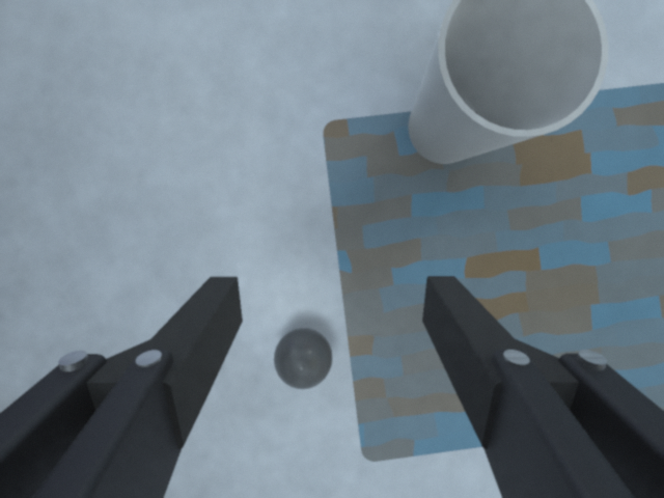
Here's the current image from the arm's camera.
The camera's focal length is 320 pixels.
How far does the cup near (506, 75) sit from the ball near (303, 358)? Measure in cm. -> I get 21.5 cm.
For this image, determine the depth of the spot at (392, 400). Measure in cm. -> Its depth is about 24.2 cm.
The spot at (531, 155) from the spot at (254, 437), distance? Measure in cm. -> Roughly 29.4 cm.
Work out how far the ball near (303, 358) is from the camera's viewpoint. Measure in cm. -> 20.1 cm or so.
